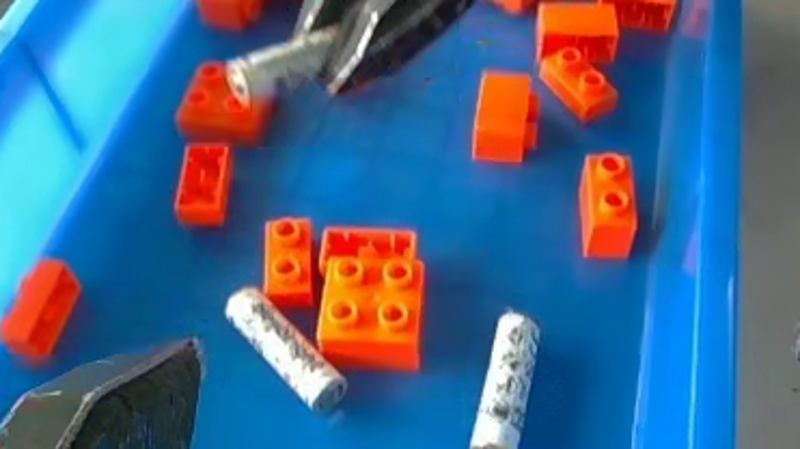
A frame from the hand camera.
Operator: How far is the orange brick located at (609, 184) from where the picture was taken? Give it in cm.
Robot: 27.5
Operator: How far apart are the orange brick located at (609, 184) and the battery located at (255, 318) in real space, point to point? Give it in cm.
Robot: 12.0
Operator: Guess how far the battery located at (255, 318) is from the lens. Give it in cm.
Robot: 26.2
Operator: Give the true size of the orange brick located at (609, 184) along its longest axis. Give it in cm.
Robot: 3.4
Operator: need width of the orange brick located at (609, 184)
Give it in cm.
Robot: 1.7
